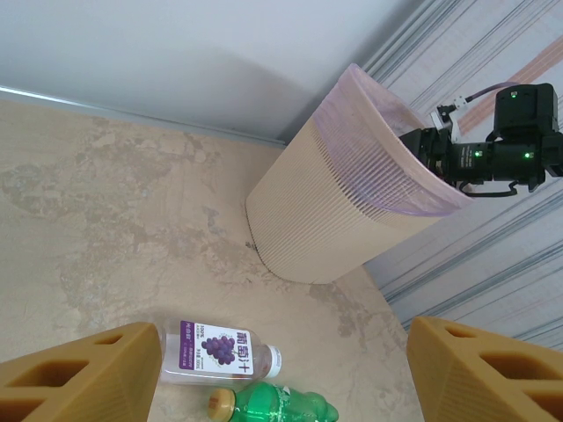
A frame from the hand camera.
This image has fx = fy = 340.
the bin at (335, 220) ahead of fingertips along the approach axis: 14.2 inches
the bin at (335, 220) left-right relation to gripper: right
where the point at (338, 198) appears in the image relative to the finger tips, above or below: above
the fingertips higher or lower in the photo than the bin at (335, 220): lower
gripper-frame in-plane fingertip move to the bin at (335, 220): 3.1 inches right; 6.1 inches down
